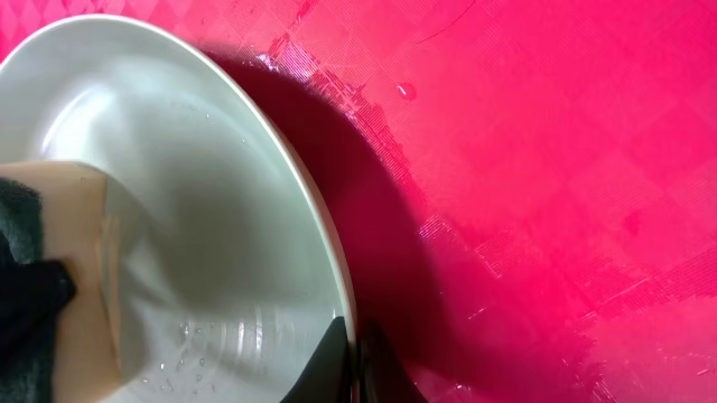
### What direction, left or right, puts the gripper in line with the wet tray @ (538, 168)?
The answer is right.

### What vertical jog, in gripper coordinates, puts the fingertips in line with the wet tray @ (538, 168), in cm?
Move 4.4 centimeters up.

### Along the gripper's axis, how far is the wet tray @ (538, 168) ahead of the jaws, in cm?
I'd say 0.6 centimeters.

